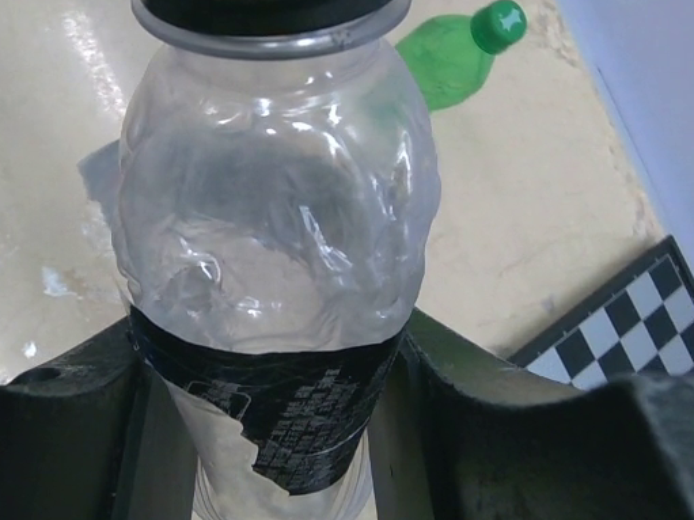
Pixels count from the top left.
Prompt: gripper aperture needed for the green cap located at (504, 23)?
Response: 3.3 centimetres.

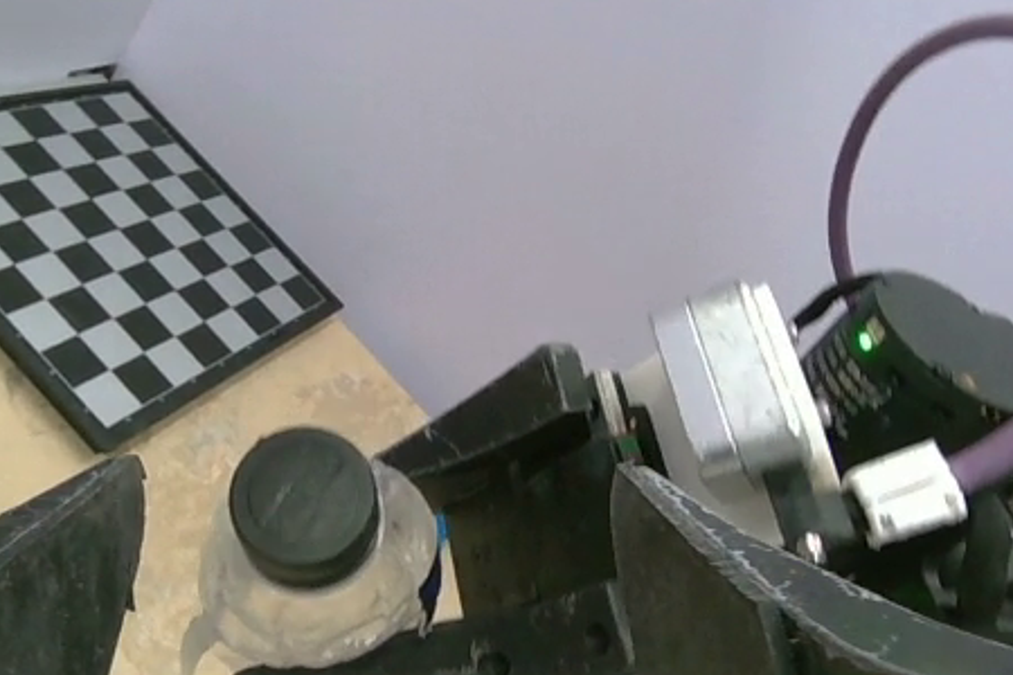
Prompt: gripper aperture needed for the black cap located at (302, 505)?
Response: 2.9 centimetres.

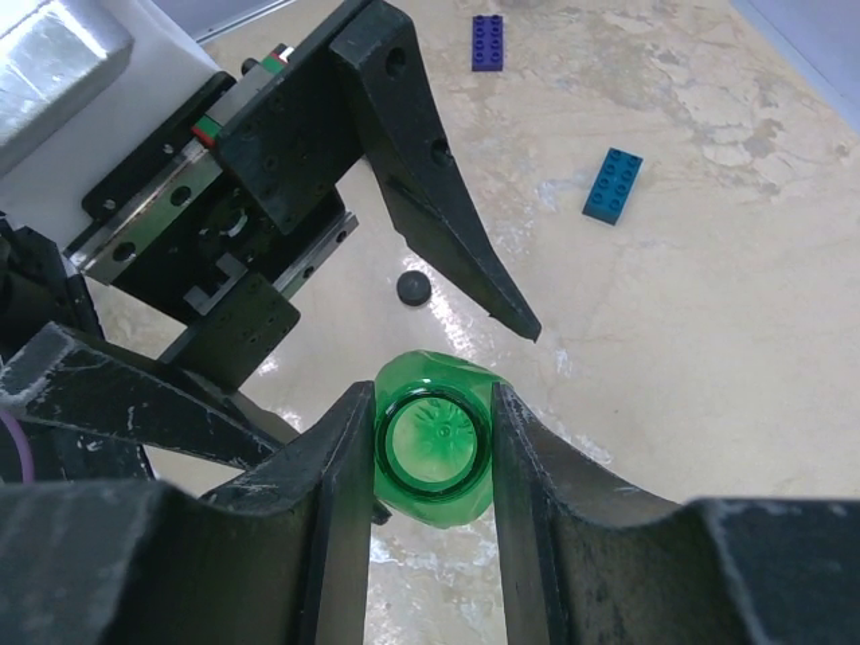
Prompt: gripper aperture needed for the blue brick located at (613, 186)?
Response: 3.2 centimetres.

